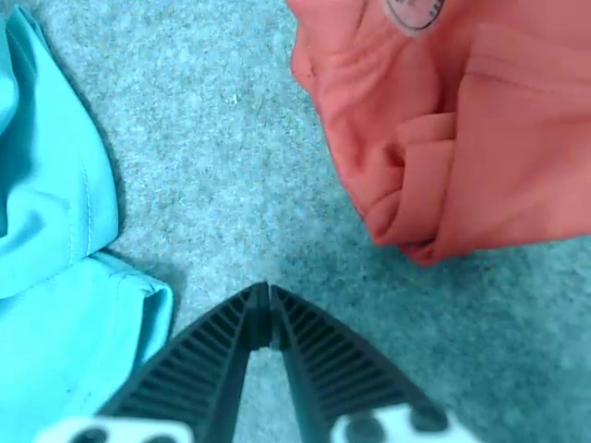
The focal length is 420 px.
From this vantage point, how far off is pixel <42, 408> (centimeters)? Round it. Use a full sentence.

Seen from the camera, pixel <42, 408> lies at a depth of 14 cm.

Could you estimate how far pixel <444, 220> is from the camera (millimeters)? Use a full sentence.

Pixel <444, 220> has a depth from the camera of 122 mm.

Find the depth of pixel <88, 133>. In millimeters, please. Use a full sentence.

Pixel <88, 133> has a depth from the camera of 161 mm.

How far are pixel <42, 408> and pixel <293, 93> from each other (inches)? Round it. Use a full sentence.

From pixel <42, 408> to pixel <293, 93> it is 6 in.

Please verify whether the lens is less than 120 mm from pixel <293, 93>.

no

